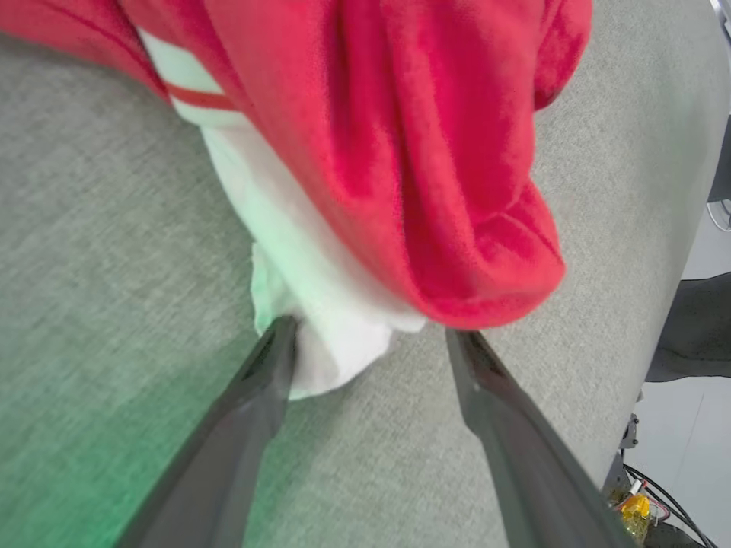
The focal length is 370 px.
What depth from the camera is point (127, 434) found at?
93 mm

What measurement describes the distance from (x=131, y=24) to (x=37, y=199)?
0.158ft

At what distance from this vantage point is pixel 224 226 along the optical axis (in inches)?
4.16

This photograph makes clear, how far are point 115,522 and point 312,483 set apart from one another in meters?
0.050

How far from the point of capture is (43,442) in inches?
3.40

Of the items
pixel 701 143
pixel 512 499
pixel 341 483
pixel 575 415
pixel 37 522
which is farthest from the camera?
pixel 701 143

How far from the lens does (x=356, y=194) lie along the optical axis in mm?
81

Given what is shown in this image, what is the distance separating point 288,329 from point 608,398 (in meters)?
0.175

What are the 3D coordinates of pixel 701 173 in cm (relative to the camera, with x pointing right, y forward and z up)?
(23.5, 24.5, 7.0)

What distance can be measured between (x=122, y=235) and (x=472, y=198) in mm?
88

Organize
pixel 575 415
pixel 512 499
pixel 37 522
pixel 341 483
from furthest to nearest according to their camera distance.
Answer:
1. pixel 575 415
2. pixel 341 483
3. pixel 37 522
4. pixel 512 499

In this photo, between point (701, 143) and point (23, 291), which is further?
point (701, 143)

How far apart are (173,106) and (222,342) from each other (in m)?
0.066

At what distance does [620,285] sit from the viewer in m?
0.191

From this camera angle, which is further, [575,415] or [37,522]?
[575,415]

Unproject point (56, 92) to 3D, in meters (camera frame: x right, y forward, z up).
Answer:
(-0.078, 0.092, 0.046)

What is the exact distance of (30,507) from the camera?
0.276 feet

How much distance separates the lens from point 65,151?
92 mm

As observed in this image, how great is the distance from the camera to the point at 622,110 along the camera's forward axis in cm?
19.7

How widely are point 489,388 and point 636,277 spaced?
0.574 feet

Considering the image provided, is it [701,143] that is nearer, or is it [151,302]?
[151,302]

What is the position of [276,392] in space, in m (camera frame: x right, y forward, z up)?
(-0.019, 0.082, -0.026)

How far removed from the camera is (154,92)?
0.329ft
